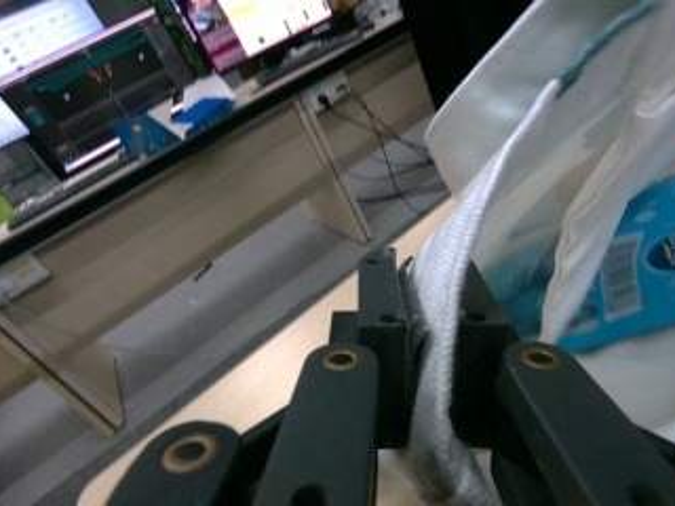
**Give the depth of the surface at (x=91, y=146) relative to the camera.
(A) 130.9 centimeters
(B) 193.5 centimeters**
(B) 193.5 centimeters

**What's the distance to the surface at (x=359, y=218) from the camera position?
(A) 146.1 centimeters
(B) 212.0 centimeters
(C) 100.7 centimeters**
(B) 212.0 centimeters

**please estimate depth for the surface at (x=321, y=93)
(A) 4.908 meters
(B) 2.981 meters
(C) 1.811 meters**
(C) 1.811 meters

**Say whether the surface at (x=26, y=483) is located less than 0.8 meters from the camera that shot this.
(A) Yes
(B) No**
(B) No

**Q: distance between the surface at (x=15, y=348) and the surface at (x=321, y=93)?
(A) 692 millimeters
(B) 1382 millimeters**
(B) 1382 millimeters

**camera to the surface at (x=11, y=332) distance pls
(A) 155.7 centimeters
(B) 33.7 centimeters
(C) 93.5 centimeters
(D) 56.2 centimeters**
(A) 155.7 centimeters

